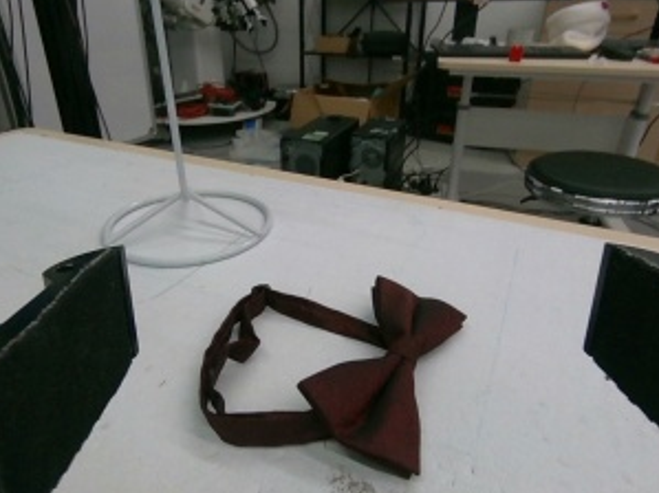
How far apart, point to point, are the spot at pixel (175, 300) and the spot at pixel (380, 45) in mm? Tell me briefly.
It comes to 2886 millimetres.
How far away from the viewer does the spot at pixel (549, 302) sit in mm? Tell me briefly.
It's roughly 305 millimetres from the lens.
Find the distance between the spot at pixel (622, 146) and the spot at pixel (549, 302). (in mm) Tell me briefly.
Around 1714 millimetres, point to point.
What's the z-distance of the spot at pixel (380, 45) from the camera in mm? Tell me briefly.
I'd say 2873 millimetres.
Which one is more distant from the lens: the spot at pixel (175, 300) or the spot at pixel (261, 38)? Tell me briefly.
That's the spot at pixel (261, 38).
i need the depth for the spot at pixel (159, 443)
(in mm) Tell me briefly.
It's 204 millimetres away.
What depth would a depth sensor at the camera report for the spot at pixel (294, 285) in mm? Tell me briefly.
317 millimetres, roughly.
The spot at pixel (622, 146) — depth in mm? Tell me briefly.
Looks like 1718 millimetres.
